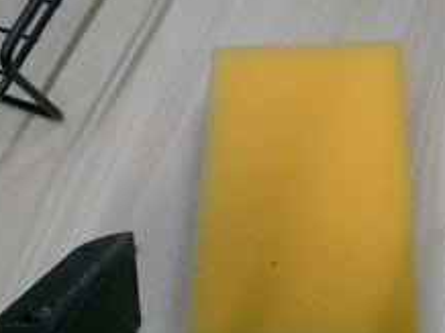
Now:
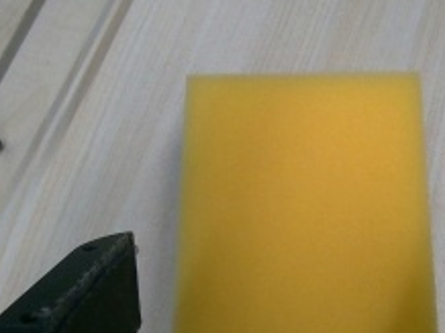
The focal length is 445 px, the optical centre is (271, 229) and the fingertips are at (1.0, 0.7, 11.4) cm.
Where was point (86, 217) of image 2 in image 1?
[127, 173]
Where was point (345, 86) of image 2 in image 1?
[339, 54]
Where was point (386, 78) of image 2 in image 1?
[373, 47]
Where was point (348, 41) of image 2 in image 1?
[349, 31]
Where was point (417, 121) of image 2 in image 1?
[401, 89]
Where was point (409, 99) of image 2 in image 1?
[393, 67]
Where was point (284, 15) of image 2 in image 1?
[296, 12]
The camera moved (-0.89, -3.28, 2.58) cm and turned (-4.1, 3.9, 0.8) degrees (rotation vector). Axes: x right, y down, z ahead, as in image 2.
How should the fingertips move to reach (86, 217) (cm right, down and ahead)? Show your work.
Match in image 1: (127, 173)
Lens distortion: small
Corrected for the turn = (127, 173) rotated by (4.1, -3.9, -0.8) degrees = (90, 141)
Disparity in y = 141 − 217 = -76 px
Pixels from centre = 141 − 229 = -88 px
Depth = (focal length × move down − pixels from centre × move ahead) / disparity = (445 × (-3.28) − (-88) × 2.58) / (-76) = (-1459.6 − (-227.04)) / (-76) = -1232.56 / (-76) = 16.2 cm
Right of the camera = (x − centre x) × depth / focal length = (86 − 271) × 16.2 / 445 = -6.7 cm
Down from the camera = (y − centre y) × depth / focal length = (217 − 229) × 16.2 / 445 = -0.4 cm
From the fingertips = (right, down, depth) − fingertips = (-6.7, -0.4, 16.2) − (1.0, 0.7, 11.4) = (-7.7, -1.1, 4.8) cm
Is that point where the fingertips would close? no
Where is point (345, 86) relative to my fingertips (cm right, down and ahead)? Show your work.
Match in image 1: (339, 54)
Lens distortion: small
Corrected for the turn = (339, 54) rotated by (4.1, -3.9, -0.8) degrees = (307, 17)
Disparity in y = 17 − 86 = -69 px
Pixels from centre = 17 − 229 = -212 px
Depth = (focal length × move down − pixels from centre × move ahead) / disparity = (445 × (-3.28) − (-212) × 2.58) / (-69) = (-1459.6 − (-546.96)) / (-69) = -912.64 / (-69) = 13.2 cm
Right of the camera = (x − centre x) × depth / focal length = (345 − 271) × 13.2 / 445 = 2.2 cm
Down from the camera = (y − centre y) × depth / focal length = (86 − 229) × 13.2 / 445 = -4.2 cm
From the fingertips = (right, down, depth) − fingertips = (2.2, -4.2, 13.2) − (1.0, 0.7, 11.4) = (1.2, -4.9, 1.8) cm
Is that point where the fingertips would close? no
